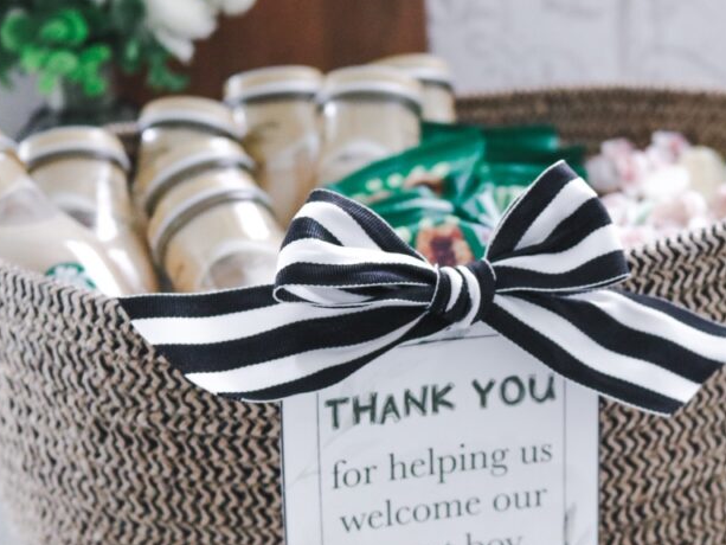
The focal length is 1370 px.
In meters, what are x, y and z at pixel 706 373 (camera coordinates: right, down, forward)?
(0.13, 0.04, 0.53)

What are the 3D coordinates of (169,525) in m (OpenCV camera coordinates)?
(-0.08, 0.10, 0.55)

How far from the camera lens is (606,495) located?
0.56m

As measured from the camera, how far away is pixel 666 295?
529 mm

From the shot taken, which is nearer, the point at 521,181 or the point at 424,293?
the point at 424,293

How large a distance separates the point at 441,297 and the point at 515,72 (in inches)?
25.9

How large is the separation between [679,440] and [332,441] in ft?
0.50

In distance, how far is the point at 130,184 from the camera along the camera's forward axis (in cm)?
78

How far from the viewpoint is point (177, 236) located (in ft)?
2.13

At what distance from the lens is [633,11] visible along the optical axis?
1.11m

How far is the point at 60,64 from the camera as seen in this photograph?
84cm

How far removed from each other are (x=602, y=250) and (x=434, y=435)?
9cm

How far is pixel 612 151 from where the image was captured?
0.82 meters

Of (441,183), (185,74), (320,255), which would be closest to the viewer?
(320,255)

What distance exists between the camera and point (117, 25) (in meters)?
0.88

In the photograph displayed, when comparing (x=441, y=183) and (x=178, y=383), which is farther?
(x=441, y=183)

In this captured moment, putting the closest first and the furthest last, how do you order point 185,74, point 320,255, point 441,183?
point 320,255 < point 441,183 < point 185,74

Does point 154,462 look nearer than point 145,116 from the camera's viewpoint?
Yes

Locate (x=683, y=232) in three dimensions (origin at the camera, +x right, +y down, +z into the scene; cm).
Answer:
(13, -2, 53)

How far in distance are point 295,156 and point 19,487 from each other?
25 cm

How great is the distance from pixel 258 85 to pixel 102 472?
30cm

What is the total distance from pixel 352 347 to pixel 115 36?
47cm

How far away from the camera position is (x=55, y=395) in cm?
55
